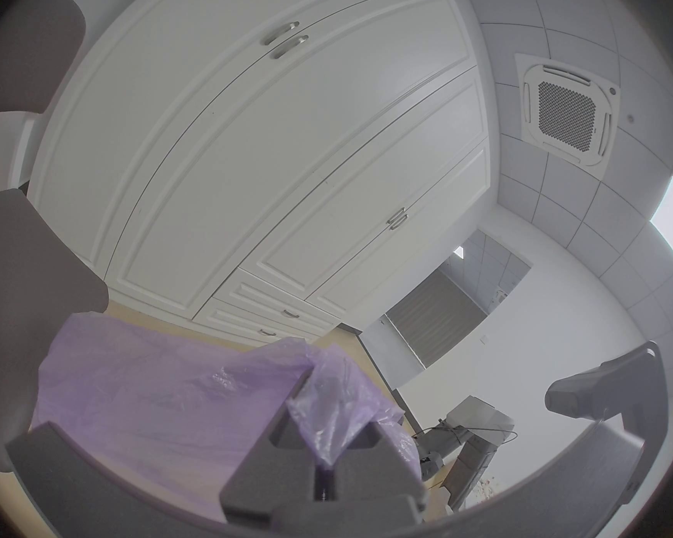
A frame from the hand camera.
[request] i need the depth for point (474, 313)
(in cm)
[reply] 554.5 cm
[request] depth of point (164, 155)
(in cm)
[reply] 36.4 cm
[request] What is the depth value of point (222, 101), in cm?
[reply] 35.5 cm
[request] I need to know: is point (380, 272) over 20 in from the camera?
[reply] yes
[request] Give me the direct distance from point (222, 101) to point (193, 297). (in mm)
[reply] 686 mm
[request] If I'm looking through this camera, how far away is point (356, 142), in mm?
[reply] 590 mm
